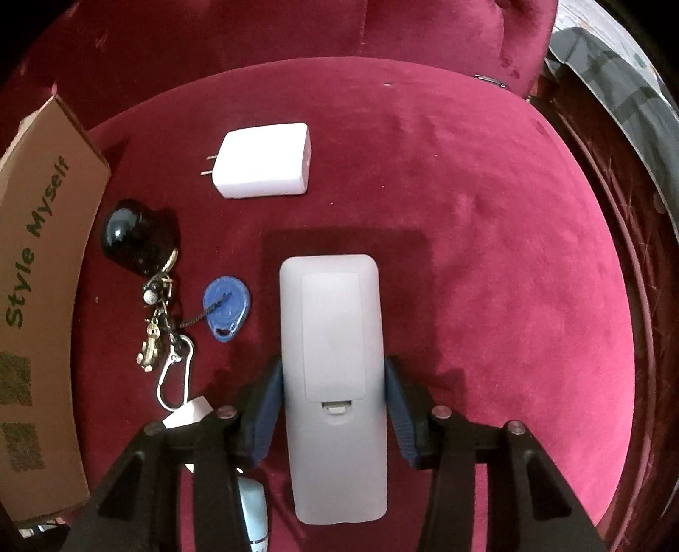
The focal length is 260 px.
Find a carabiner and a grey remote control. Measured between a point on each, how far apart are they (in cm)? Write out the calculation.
Carabiner: at (174, 378), depth ≈ 11.8 cm
Grey remote control: at (331, 306), depth ≈ 10.7 cm
Difference across the image ≈ 9.6 cm
Depth difference = 11.8 − 10.7 = 1.1 cm
Distance = √(difference across the image² + depth difference²) = √(9.6² + 1.1²) = 9.7 cm
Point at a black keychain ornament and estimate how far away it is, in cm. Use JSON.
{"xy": [127, 236], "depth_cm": 10.1}
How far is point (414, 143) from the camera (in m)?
0.154
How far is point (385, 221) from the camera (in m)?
0.139
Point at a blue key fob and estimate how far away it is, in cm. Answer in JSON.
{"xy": [227, 308], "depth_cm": 12.4}
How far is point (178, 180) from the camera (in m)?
0.150
